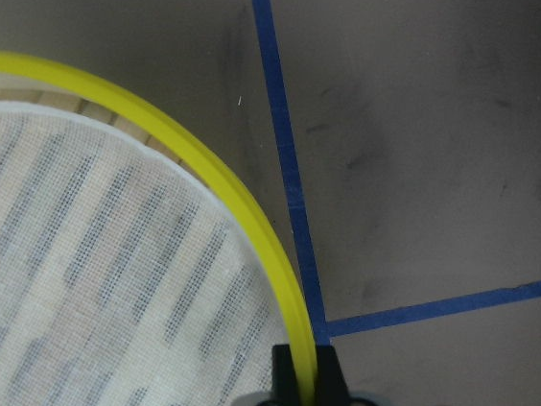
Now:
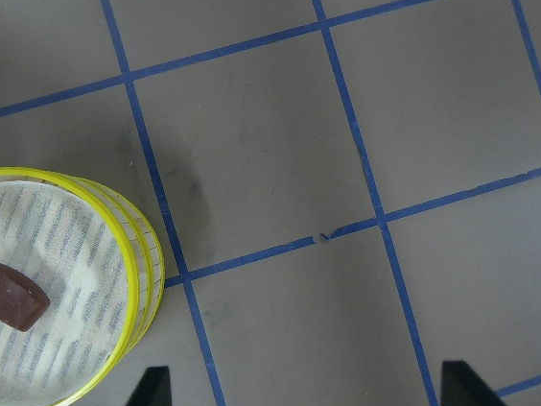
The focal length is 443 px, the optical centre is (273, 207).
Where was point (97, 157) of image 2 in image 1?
[175, 83]
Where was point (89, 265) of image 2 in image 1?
[166, 330]
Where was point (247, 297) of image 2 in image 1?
[430, 377]
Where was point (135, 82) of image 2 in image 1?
out of view
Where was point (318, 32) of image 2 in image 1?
out of view
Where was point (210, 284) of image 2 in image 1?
[365, 348]
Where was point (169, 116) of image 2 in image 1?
[324, 15]
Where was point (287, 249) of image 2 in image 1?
[515, 296]
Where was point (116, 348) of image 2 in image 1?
out of view
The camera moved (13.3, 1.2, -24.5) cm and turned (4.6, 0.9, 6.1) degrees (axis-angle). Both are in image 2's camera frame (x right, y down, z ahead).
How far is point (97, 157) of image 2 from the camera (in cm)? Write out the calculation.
In image 1: (175, 83)
Lens distortion: small
Without the rotation = (175, 83) rotated by (-4.6, -0.9, -6.1) degrees = (159, 131)
Shift in x = 159 - 97 = 62 px
Pixels from centre = 159 - 273 = -114 px
Depth = (focal length * move right - pixels from centre * move ahead) / shift = (443 * 13.3 - (-114) * (-24.5)) / 62 = (5891.9 - 2793) / 62 = 3098.9 / 62 = 50.0 cm
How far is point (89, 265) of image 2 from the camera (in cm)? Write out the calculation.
In image 1: (166, 330)
Lens distortion: small
Without the rotation = (166, 330) rotated by (-4.6, -0.9, -6.1) degrees = (172, 381)
Shift in y = 381 - 265 = 116 px
Pixels from centre = 381 - 207 = 174 px
Depth = (focal length * move down - pixels from centre * move ahead) / shift = (443 * 1.2 - 174 * (-24.5)) / 116 = (531.6 - (-4263)) / 116 = 4794.6 / 116 = 41.3 cm
